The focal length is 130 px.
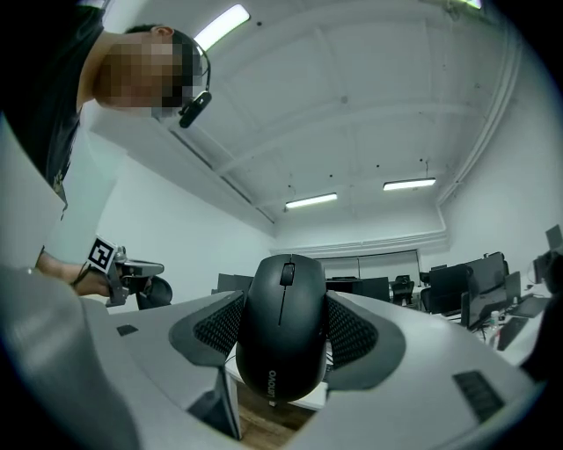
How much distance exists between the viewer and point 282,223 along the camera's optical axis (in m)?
4.741

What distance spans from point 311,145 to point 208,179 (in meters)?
2.282

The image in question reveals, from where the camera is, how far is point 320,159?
99.20 inches

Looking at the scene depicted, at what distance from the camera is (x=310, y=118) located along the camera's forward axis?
5.830 ft

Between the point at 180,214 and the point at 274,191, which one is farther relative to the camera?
the point at 274,191

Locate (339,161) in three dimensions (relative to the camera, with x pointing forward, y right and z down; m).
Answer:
(2.478, 1.151, -1.308)

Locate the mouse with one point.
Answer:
(284, 338)

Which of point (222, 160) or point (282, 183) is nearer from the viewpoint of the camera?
point (222, 160)

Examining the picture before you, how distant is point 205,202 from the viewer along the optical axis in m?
2.508

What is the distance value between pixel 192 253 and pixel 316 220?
345.9 cm

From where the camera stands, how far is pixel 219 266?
251.5 cm

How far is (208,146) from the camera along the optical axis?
2351 millimetres

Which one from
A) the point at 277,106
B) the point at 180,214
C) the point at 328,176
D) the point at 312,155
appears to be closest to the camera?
the point at 277,106

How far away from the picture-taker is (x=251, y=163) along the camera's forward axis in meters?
2.761

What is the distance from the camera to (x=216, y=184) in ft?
9.367

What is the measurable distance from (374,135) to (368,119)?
34.8 cm

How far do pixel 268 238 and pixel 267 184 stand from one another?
183.0 cm

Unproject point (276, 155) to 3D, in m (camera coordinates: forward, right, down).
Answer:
(2.543, -0.135, -1.426)
